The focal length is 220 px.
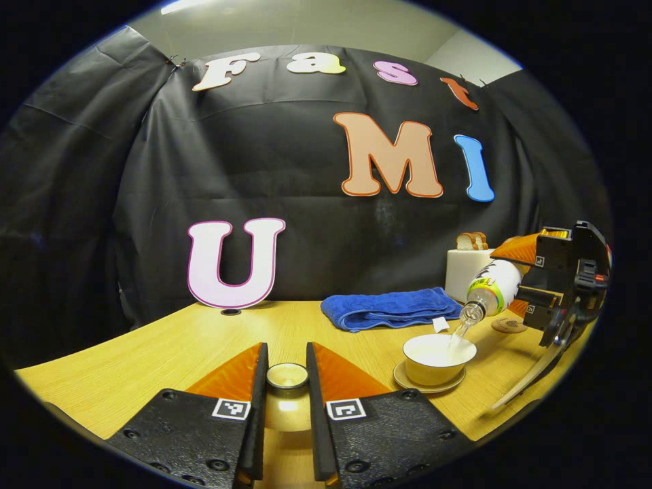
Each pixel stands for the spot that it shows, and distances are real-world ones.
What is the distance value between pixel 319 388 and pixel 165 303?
73.7 cm

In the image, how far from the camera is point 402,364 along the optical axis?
24.0 cm

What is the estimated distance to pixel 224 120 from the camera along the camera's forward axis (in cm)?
63.1

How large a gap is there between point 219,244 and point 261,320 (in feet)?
1.048

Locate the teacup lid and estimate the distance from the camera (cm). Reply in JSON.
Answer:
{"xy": [287, 375], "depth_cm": 9.6}

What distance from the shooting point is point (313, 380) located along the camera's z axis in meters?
0.087

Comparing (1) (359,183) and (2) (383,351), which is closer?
(2) (383,351)

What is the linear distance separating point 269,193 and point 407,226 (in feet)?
1.541

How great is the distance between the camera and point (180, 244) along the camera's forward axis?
608mm

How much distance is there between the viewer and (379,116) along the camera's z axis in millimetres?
654

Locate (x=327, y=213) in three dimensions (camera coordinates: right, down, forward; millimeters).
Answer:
(5, -110, 680)

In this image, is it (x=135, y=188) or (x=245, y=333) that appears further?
(x=135, y=188)

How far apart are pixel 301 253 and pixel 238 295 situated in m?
0.247

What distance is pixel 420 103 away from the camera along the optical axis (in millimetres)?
676

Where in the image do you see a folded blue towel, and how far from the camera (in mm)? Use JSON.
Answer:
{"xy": [391, 307], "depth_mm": 486}

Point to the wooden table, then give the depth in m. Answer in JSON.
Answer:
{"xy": [180, 354], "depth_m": 0.253}

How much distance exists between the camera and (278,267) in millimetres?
689

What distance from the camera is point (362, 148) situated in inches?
24.54

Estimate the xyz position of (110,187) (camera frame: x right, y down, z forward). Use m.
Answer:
(-0.726, -0.240, 0.447)

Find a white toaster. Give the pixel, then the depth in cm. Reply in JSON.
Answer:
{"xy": [470, 268], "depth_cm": 53.8}

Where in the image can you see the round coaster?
[509,325]

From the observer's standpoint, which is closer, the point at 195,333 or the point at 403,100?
the point at 195,333
